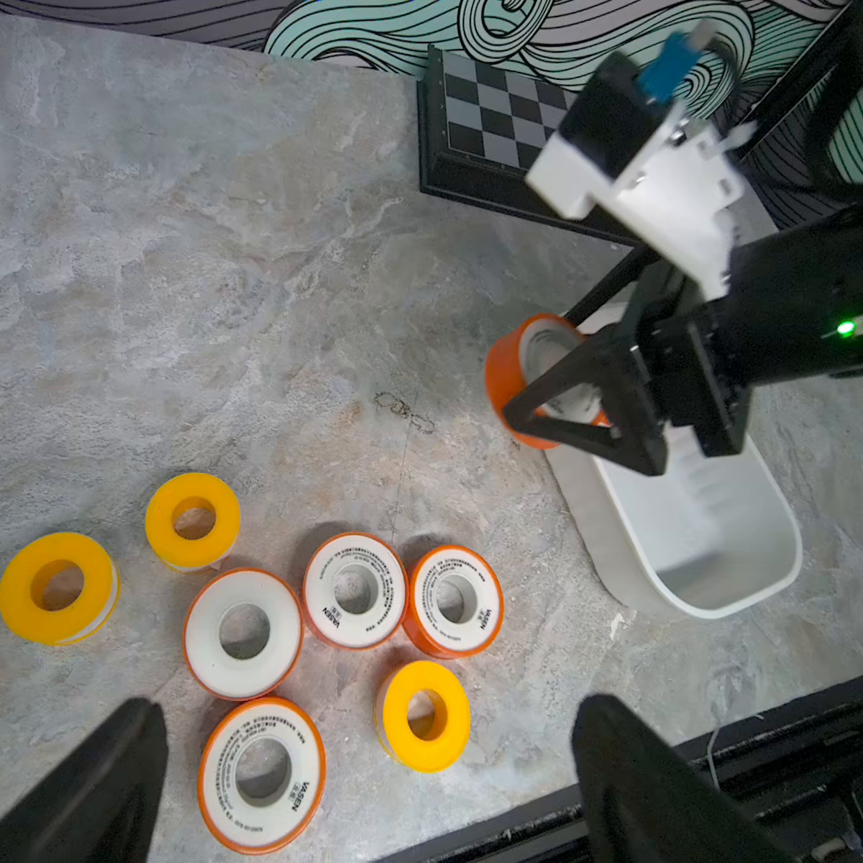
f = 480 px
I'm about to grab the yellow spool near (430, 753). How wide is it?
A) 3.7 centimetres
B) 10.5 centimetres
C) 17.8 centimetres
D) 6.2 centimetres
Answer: D
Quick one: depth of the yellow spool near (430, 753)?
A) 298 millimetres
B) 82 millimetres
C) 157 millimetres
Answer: A
